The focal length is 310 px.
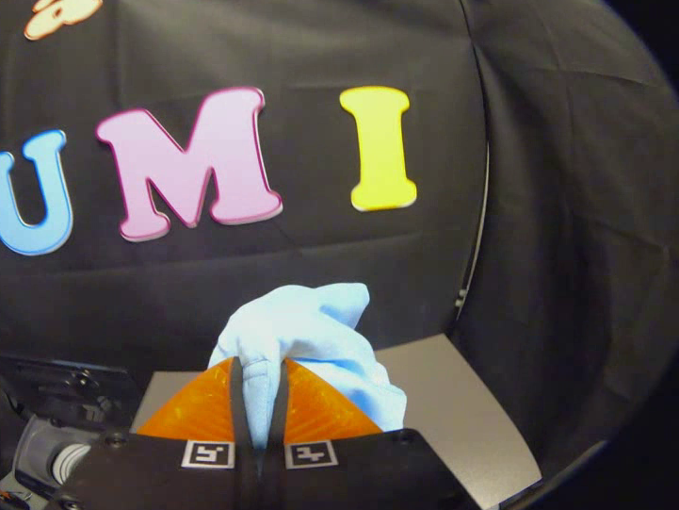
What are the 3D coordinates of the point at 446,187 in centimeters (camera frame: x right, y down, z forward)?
(26.2, -17.6, 69.0)

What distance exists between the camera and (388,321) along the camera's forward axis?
808mm

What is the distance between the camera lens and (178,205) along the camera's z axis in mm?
551

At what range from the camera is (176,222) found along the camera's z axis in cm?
56.2

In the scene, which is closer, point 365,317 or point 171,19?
point 171,19

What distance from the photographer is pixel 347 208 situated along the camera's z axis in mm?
651

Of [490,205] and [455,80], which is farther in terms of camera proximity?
[490,205]

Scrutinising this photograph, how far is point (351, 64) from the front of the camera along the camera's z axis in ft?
1.746

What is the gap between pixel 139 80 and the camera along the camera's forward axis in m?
0.427

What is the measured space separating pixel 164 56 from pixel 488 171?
0.796m

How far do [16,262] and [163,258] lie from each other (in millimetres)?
452

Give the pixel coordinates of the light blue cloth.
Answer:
(304, 336)

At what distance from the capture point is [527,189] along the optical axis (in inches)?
23.64

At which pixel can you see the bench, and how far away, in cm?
[464,420], 33.1 cm

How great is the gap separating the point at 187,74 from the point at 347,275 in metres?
0.613

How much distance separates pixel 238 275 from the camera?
0.643 metres

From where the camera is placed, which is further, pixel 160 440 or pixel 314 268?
pixel 314 268

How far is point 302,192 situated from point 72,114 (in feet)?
1.811

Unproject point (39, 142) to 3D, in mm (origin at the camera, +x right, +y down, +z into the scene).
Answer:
(-644, -283, 389)
